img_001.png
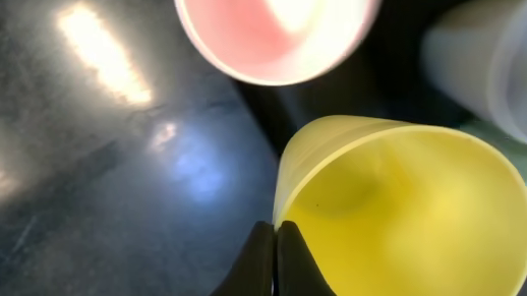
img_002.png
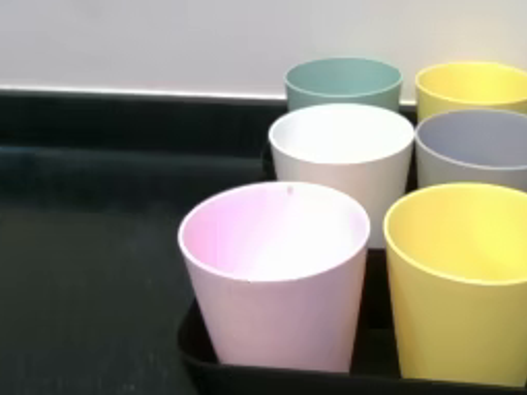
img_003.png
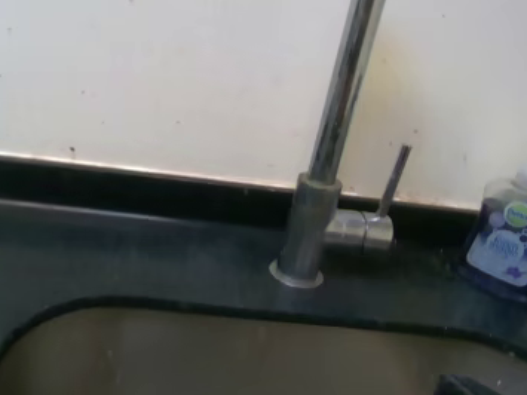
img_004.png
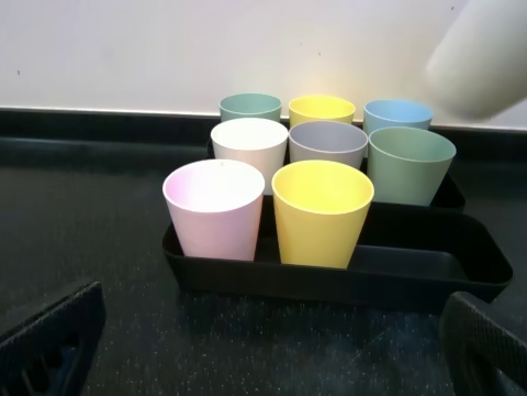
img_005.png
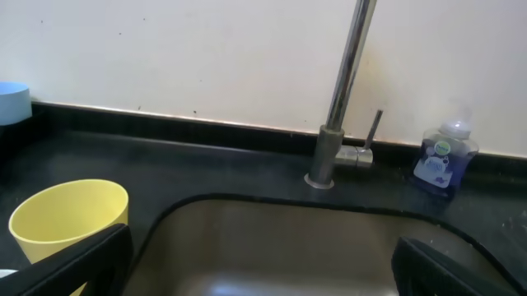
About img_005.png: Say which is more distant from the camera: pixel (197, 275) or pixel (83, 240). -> pixel (197, 275)
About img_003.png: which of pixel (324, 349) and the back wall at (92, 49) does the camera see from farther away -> back wall at (92, 49)
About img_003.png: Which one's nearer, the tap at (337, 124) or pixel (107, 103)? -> tap at (337, 124)
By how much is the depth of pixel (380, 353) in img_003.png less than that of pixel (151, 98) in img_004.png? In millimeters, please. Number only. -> 218
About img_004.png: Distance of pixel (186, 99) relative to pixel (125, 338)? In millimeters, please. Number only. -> 400
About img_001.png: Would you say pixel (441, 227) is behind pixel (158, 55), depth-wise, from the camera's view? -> no
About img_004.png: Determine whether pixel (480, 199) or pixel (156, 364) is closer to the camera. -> pixel (156, 364)
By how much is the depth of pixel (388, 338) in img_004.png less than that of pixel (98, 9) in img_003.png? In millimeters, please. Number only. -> 114
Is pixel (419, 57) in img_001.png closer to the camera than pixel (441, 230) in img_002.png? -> yes
